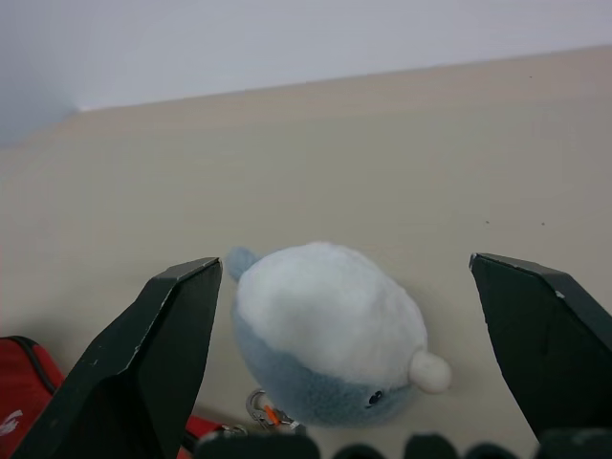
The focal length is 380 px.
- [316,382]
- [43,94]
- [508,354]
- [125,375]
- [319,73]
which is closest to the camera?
[125,375]

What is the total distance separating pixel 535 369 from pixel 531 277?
0.060 feet

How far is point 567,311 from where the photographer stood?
67mm

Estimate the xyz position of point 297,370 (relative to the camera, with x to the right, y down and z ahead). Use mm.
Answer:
(-1, 46, 124)

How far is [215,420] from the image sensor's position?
0.568 ft

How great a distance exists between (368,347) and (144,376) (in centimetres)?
8.0

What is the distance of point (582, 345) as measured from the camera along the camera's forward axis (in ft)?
0.21

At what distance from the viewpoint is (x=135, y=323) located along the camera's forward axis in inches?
2.59

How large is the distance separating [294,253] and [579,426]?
106 millimetres

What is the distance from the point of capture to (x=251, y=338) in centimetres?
13.6

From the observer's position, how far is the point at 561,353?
68 mm

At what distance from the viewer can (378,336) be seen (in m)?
0.13

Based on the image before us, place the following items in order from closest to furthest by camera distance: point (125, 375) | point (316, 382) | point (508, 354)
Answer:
point (125, 375)
point (508, 354)
point (316, 382)

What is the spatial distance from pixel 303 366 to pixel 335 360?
0.42 inches

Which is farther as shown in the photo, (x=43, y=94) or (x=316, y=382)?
(x=43, y=94)

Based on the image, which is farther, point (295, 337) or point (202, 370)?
point (295, 337)

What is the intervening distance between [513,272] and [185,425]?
77mm

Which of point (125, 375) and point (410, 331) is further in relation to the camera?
point (410, 331)

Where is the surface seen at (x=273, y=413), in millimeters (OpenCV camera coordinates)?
(-13, 80, 166)

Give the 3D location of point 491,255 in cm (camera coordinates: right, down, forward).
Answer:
(5.0, 0.7, 9.9)

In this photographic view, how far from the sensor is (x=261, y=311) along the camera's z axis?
5.41 inches

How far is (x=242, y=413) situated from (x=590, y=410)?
0.473ft

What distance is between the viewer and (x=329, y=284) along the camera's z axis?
13.7cm
